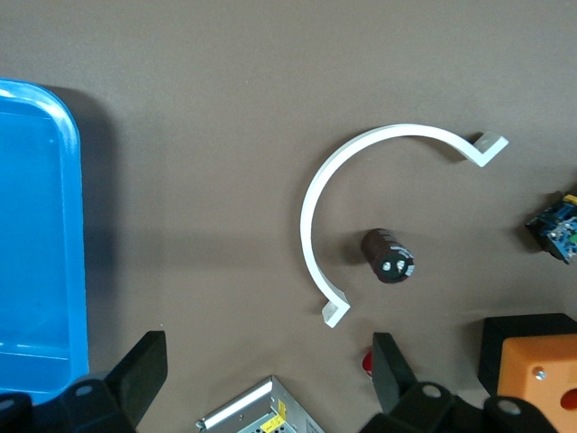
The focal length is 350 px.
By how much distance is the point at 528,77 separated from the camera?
10.42 inches

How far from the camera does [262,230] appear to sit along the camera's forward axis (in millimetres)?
295

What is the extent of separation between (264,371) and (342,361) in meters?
0.075

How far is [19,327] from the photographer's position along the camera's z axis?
0.314 m

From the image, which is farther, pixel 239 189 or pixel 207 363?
pixel 207 363

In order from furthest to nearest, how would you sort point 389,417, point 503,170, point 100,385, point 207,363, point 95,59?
point 207,363 → point 503,170 → point 95,59 → point 100,385 → point 389,417

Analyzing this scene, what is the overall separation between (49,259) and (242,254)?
6.51 inches

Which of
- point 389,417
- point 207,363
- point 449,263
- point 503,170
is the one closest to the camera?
point 389,417

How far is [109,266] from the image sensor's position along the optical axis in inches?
11.84

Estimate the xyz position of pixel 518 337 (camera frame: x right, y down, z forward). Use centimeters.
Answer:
(19.1, 9.8, 29.1)

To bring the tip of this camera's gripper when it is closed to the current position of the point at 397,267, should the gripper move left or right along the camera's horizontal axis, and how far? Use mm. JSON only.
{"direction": "right", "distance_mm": 87}

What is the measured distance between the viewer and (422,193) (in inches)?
11.35

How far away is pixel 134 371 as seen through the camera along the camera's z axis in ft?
0.397

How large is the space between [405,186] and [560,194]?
0.132 metres

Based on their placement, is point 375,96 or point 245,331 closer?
point 375,96

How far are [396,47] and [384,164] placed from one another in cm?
8.7

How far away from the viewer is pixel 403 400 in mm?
102

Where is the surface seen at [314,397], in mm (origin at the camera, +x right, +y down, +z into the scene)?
(22, 174, 342)

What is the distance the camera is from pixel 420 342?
32.7 cm

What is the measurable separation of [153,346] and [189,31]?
222 mm

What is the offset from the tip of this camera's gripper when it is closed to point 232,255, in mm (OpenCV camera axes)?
(-40, -32, 136)

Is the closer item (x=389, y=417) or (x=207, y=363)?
(x=389, y=417)

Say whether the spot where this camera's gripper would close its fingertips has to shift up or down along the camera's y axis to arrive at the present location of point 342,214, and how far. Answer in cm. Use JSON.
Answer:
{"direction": "up", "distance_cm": 6.7}

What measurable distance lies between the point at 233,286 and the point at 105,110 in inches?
6.86

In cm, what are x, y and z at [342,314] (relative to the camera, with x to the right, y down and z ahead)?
(4.2, 7.8, 28.9)

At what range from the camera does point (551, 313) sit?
32.0 cm

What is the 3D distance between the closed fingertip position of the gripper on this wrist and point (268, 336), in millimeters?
165
